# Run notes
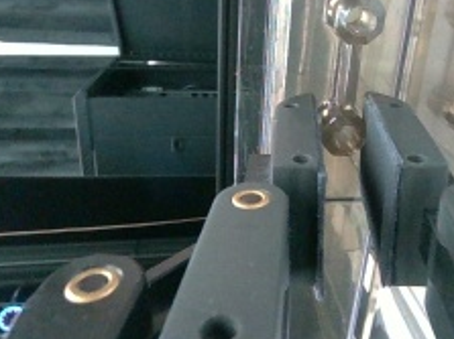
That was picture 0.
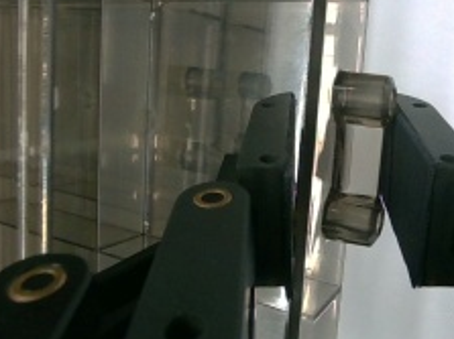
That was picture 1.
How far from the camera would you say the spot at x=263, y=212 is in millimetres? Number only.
83

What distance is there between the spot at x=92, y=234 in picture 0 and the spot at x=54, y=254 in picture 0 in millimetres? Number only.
104

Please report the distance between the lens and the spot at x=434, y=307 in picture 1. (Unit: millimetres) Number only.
170

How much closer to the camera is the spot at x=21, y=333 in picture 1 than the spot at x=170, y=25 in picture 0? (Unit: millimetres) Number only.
1501

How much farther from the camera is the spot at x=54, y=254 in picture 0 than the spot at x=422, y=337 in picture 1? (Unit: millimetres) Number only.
1013

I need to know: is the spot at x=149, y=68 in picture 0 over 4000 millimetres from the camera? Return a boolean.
False

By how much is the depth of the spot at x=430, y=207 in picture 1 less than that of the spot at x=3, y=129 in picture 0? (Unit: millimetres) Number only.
1848

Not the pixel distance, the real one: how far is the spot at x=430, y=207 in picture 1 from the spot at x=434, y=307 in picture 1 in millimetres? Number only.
117

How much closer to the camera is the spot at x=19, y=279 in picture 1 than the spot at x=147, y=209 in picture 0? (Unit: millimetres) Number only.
1088

